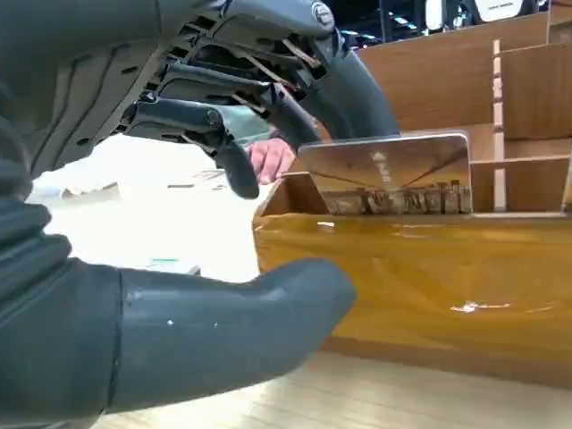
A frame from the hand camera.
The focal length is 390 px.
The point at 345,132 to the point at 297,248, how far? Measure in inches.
2.1 inches
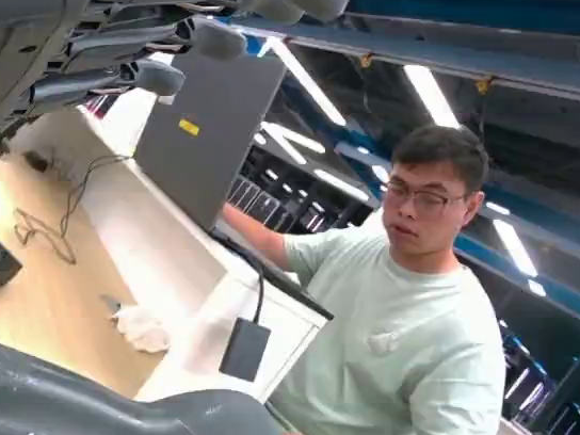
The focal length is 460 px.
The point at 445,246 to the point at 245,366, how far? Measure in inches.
18.6 inches
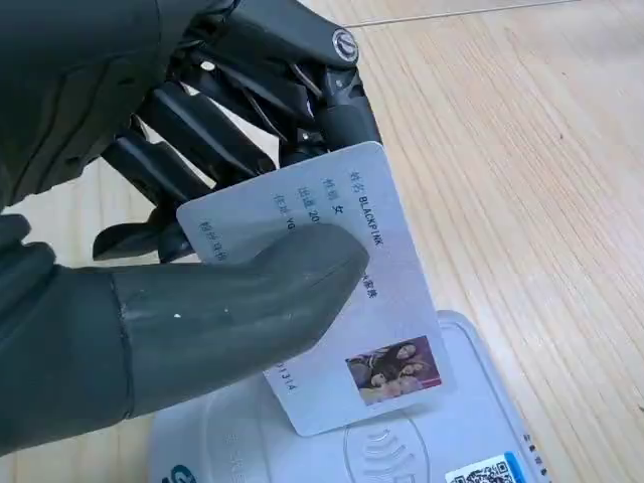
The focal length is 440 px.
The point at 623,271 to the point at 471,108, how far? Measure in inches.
4.8 inches
